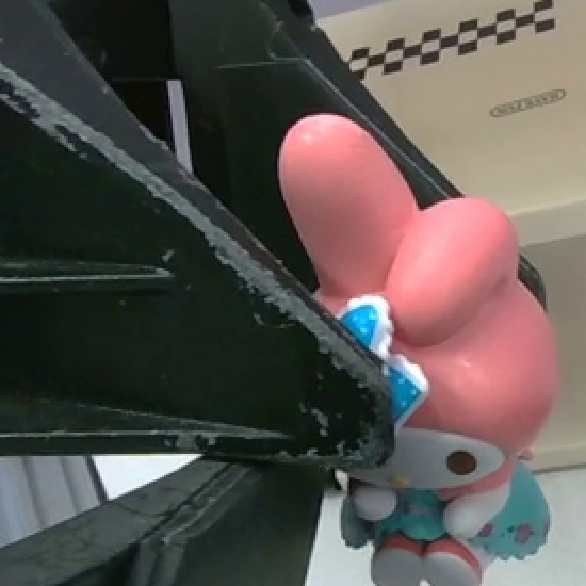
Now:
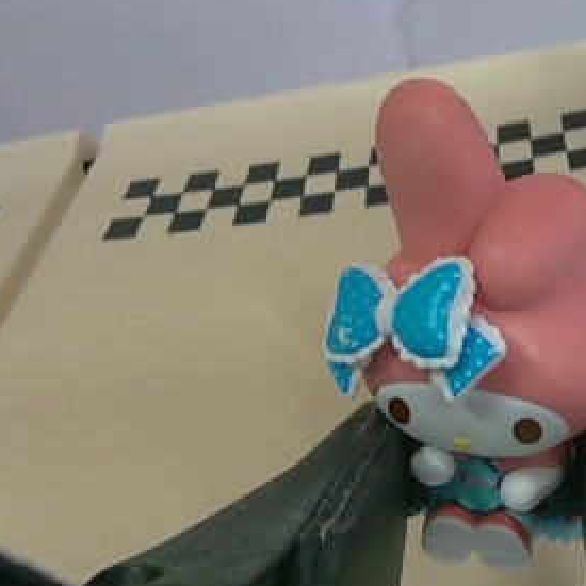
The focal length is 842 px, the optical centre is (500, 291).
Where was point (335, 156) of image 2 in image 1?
out of view
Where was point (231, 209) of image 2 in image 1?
out of view
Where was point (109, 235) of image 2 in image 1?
out of view
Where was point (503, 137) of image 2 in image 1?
out of view
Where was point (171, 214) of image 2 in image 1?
out of view
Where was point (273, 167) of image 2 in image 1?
out of view
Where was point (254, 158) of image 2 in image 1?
out of view
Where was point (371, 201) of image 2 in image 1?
out of view
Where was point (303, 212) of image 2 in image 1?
out of view
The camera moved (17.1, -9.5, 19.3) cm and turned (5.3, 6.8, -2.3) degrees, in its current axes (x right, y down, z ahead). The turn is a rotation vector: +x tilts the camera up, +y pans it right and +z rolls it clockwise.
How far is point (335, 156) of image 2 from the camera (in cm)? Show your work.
Same point in image 1: out of view, so can't triangulate
Depth ≈ 31.7 cm
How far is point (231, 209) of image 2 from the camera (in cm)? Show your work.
Same point in image 1: out of view, so can't triangulate
Depth ≈ 30.0 cm
